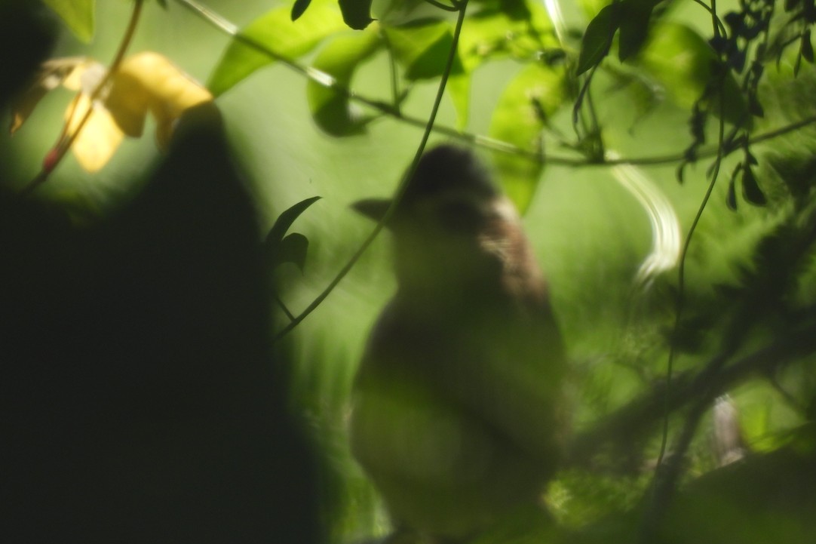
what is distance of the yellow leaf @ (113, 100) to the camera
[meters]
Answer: Its depth is about 0.310 meters.
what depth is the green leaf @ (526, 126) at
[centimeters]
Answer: Around 35.2 centimeters.
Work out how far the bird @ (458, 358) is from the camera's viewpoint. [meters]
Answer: 0.366 meters or so.
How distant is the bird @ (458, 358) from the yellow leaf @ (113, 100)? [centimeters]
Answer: My estimate is 12.4 centimeters.
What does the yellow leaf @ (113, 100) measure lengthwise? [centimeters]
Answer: It measures roughly 5.0 centimeters.
